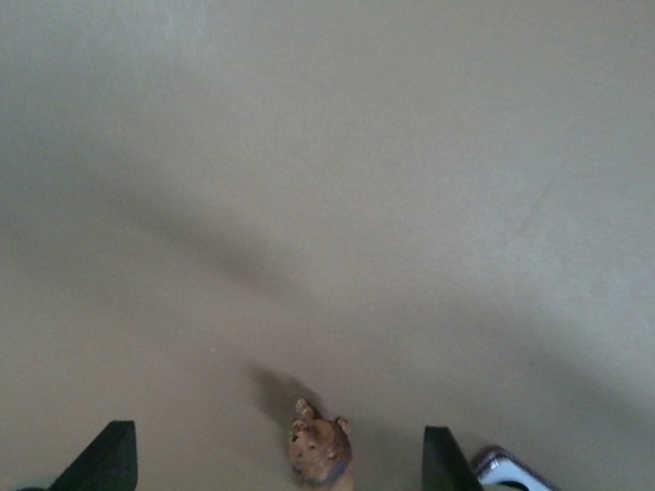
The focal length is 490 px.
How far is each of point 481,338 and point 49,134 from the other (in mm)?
291

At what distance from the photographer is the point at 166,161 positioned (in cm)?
28.9

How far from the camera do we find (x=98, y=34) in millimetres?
278

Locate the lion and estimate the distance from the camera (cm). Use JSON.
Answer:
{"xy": [324, 467], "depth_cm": 25.9}

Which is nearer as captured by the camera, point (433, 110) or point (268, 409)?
point (433, 110)

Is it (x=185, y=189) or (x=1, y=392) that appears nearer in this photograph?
(x=185, y=189)

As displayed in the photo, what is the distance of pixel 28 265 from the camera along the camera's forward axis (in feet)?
0.980

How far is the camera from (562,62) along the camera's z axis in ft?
0.924

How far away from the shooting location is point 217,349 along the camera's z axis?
0.309 metres

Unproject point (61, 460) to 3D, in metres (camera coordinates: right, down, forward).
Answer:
(-0.184, 0.148, 0.321)

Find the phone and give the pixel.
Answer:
[519,481]

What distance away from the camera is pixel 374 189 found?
0.293 meters

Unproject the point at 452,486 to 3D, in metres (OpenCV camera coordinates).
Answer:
(0.030, 0.058, 0.115)

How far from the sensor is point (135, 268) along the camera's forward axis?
0.300 m

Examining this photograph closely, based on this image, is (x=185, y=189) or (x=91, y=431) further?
(x=91, y=431)

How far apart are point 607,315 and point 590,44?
0.160 metres

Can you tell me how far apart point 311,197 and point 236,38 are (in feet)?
0.323

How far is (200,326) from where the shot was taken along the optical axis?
30.6cm

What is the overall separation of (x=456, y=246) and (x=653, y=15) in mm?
162
